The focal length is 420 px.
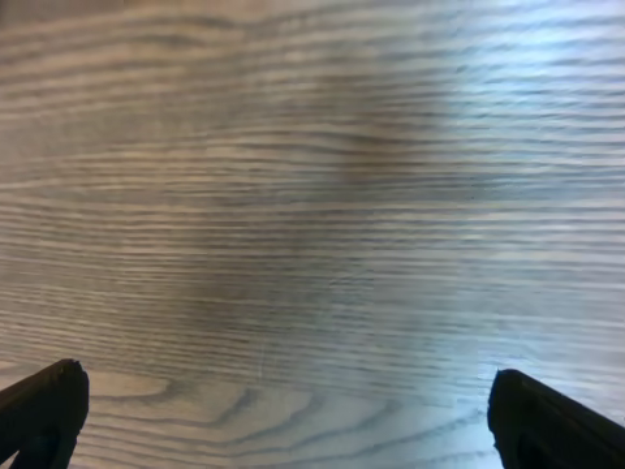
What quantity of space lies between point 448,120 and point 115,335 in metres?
0.173

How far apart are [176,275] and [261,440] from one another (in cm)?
8.5

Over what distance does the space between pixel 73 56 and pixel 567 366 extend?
22.6cm

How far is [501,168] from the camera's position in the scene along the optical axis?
0.475 feet

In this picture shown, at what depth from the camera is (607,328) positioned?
149mm

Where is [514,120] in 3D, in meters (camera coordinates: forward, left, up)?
(0.141, -0.066, 0.037)

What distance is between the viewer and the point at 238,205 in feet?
0.552

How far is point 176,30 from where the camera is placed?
15.8 cm

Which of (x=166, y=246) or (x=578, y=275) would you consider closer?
(x=578, y=275)

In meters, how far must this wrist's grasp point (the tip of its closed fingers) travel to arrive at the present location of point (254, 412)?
0.107

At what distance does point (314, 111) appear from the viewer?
0.504 ft

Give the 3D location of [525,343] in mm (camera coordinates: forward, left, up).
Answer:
(156, -77, -39)

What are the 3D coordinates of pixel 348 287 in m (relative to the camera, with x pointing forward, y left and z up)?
(0.166, -0.014, -0.021)

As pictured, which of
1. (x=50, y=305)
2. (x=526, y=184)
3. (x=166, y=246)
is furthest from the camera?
(x=50, y=305)

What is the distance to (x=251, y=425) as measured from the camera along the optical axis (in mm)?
191

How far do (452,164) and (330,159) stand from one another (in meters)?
0.043

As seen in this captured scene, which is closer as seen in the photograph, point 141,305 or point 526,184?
point 526,184

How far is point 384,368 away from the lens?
170mm

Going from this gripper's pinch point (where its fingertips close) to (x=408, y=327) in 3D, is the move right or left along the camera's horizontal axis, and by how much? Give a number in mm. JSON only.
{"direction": "right", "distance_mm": 42}

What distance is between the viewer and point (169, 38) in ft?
0.521

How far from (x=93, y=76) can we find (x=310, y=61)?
0.301 feet

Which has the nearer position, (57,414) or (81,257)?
(57,414)

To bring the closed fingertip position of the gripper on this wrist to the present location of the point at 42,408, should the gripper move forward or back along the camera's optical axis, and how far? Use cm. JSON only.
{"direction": "back", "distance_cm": 1.9}

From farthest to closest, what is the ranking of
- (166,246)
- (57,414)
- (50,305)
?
(50,305) → (166,246) → (57,414)

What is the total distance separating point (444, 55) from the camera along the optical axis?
0.462 ft

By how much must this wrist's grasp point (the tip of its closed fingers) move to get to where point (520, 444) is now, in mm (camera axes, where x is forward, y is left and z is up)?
(-9, -47, -8)

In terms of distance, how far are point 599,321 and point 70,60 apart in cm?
22.4
